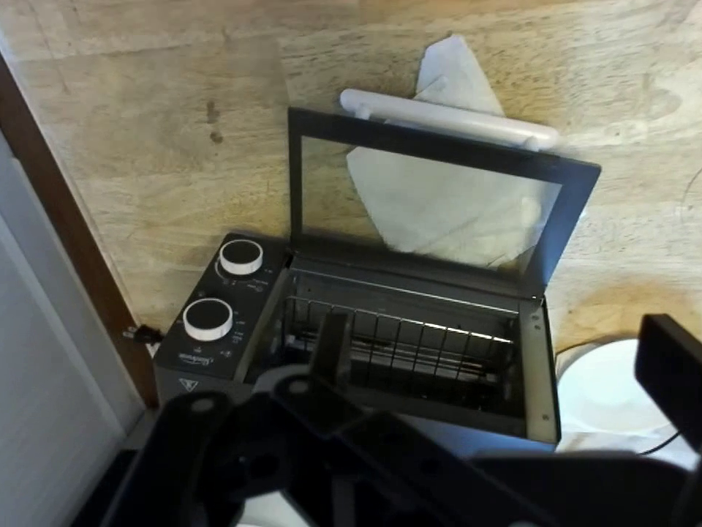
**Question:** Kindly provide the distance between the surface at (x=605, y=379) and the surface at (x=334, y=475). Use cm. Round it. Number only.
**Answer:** 63

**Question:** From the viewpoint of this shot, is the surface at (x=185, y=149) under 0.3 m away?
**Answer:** no

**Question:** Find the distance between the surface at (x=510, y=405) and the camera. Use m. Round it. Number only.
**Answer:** 0.51

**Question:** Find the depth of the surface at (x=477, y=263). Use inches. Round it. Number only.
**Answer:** 23

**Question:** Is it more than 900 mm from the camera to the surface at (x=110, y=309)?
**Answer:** yes

